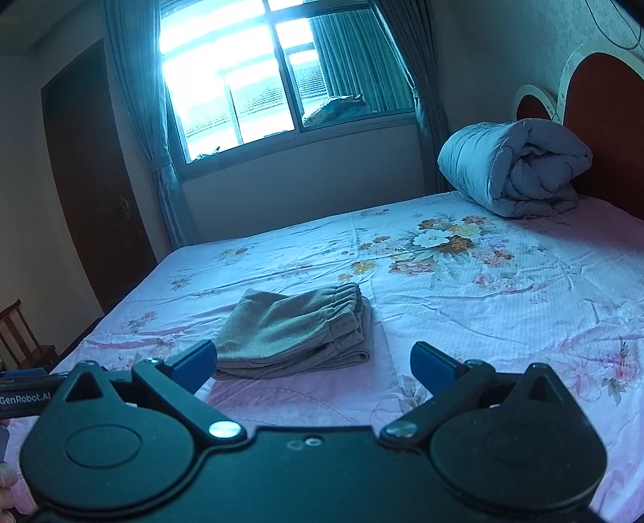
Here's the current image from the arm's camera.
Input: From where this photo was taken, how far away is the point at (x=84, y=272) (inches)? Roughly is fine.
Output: 84 inches
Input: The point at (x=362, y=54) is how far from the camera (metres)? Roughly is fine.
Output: 2.65 metres
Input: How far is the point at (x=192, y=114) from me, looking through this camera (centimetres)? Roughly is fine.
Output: 180 centimetres
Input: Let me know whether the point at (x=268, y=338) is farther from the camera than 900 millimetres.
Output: No
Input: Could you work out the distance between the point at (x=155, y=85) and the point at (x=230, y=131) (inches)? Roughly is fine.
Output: 25 inches
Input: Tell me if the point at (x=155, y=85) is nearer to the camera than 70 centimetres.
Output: No
